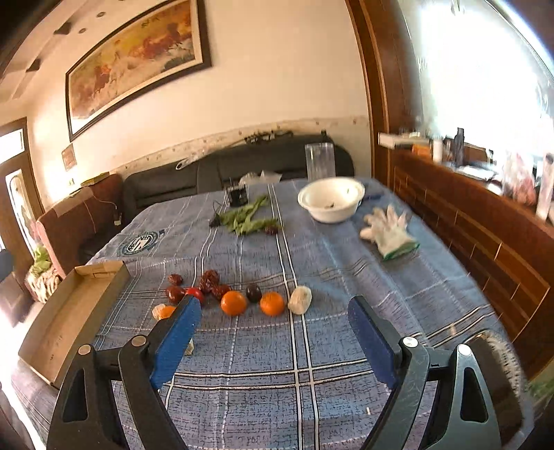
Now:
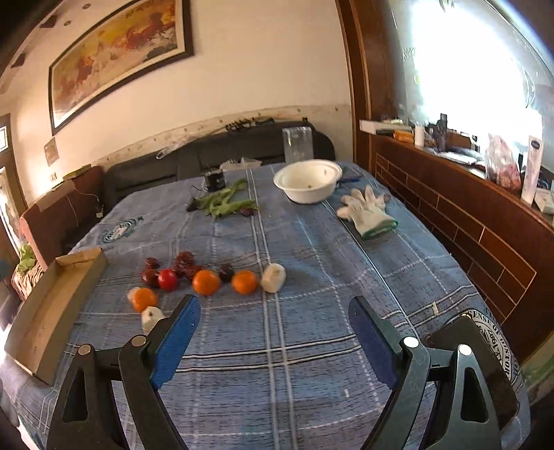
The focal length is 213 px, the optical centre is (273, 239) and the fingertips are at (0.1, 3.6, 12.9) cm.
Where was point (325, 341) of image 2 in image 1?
[349, 362]
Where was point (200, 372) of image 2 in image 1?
[228, 391]
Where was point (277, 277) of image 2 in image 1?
[304, 300]
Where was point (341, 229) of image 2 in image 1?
[364, 250]
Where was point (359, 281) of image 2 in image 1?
[382, 304]
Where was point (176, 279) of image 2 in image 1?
[202, 297]
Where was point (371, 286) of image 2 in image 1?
[394, 309]
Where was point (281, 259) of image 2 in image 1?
[307, 280]
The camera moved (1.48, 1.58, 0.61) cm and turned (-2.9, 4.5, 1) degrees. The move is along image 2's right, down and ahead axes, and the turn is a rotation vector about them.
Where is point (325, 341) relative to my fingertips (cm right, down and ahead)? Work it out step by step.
In image 1: (349, 362)
Lens distortion: too large to triangulate
Depth by eye ≈ 18.9 cm
Right of the camera ≈ 5.1 cm
Down from the camera ≈ 10.1 cm
From the fingertips = (right, down, depth) − fingertips = (5.1, 10.1, 18.9) − (0.1, 3.6, 12.9) = (5.0, 6.5, 6.0) cm
Is that point where the fingertips would close? no
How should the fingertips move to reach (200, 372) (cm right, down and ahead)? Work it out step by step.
In image 1: (228, 391)
Lens distortion: too large to triangulate
Depth by eye ≈ 17.0 cm
Right of the camera ≈ -7.2 cm
Down from the camera ≈ 13.1 cm
From the fingertips = (right, down, depth) − fingertips = (-7.2, 13.1, 17.0) − (0.1, 3.6, 12.9) = (-7.3, 9.5, 4.1) cm
Is that point where the fingertips would close? no
